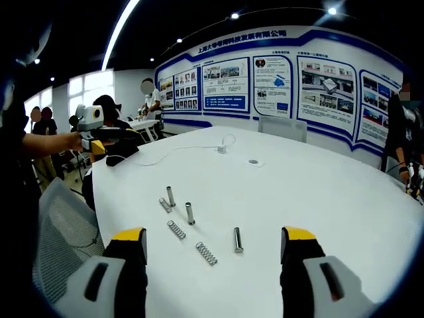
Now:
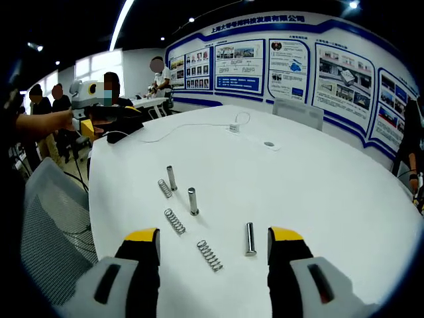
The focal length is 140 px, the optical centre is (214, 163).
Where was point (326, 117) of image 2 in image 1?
[312, 127]
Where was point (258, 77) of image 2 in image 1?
[244, 95]
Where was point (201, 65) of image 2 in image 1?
[189, 86]
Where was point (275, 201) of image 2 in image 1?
[258, 209]
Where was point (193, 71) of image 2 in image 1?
[182, 92]
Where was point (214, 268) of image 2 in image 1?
[210, 263]
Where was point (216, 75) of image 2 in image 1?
[204, 95]
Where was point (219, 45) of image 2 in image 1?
[206, 65]
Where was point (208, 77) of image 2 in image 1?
[196, 97]
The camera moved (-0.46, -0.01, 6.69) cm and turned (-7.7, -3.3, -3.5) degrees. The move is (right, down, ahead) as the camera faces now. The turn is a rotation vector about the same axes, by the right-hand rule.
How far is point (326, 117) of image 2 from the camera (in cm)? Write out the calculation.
In image 1: (312, 127)
Lens distortion: too large to triangulate
Depth by eye: about 141.1 cm
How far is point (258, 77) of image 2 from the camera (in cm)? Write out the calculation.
In image 1: (244, 95)
Lens distortion: too large to triangulate
Depth by eye: about 194.9 cm
